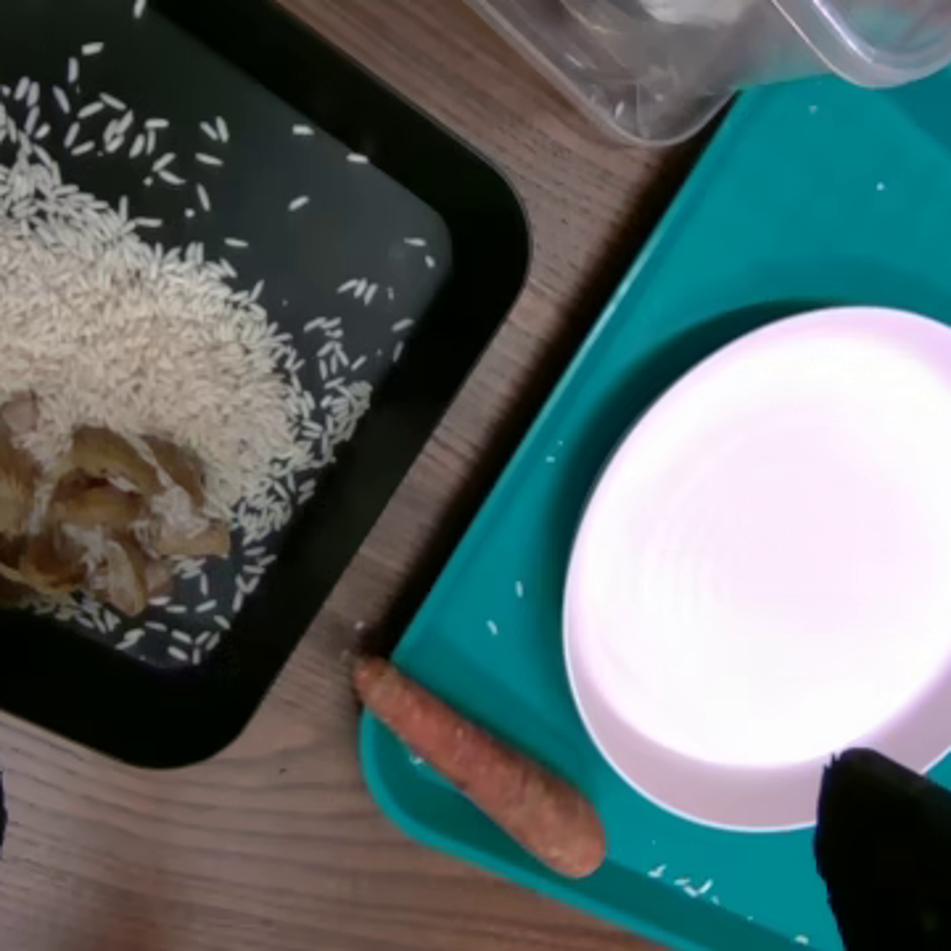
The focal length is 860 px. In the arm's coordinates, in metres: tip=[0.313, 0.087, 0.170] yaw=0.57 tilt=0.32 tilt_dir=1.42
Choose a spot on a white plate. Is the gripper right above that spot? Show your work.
White plate: at (812, 569)
Where the gripper would land: (286, 464)
Offset right in the picture ~ 0.184 m
Offset up in the picture ~ -0.042 m
Picture right, in the arm's axes = (cos(yaw), sin(yaw)) = (cos(0.57), sin(0.57)) = (0.842, 0.540)
Picture up, in the arm's axes = (-sin(yaw), cos(yaw)) = (-0.540, 0.842)
Move = offset right * picture right + offset up * picture up = 0.184 * (0.842, 0.540) + (-0.042) * (-0.540, 0.842) = (0.178, 0.064) m
New position = tip + move = (0.313, 0.087) + (0.178, 0.064) = (0.491, 0.151) m
Length of the move = sqrt(0.178**2 + 0.064**2) = 0.189 m
Lined up (within 0.02 m)? 0.189 >= 0.02, so no
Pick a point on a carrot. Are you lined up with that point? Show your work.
Carrot: at (524, 796)
Where the gripper would land: (286, 464)
Offset right in the picture ~ 0.072 m
Offset up in the picture ~ -0.105 m
Picture right, in the arm's axes = (cos(yaw), sin(yaw)) = (cos(0.57), sin(0.57)) = (0.842, 0.540)
Picture up, in the arm's axes = (-sin(yaw), cos(yaw)) = (-0.540, 0.842)
Move = offset right * picture right + offset up * picture up = 0.072 * (0.842, 0.540) + (-0.105) * (-0.540, 0.842) = (0.117, -0.050) m
New position = tip + move = (0.313, 0.087) + (0.117, -0.050) = (0.430, 0.037) m
Length of the move = sqrt(0.117**2 + (-0.050)**2) = 0.127 m
Lined up (within 0.02 m)? 0.127 >= 0.02, so no
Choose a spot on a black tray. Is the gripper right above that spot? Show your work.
Black tray: at (231, 62)
Where the gripper would land: (286, 464)
Offset right in the picture ~ -0.013 m
Offset up in the picture ~ 0.114 m
Picture right, in the arm's axes = (cos(yaw), sin(yaw)) = (cos(0.57), sin(0.57)) = (0.842, 0.540)
Picture up, in the arm's axes = (-sin(yaw), cos(yaw)) = (-0.540, 0.842)
Move = offset right * picture right + offset up * picture up = -0.013 * (0.842, 0.540) + 0.114 * (-0.540, 0.842) = (-0.073, 0.089) m
New position = tip + move = (0.313, 0.087) + (-0.073, 0.089) = (0.240, 0.176) m
Length of the move = sqrt((-0.073)**2 + 0.089**2) = 0.115 m
Lined up (within 0.02 m)? 0.115 >= 0.02, so no
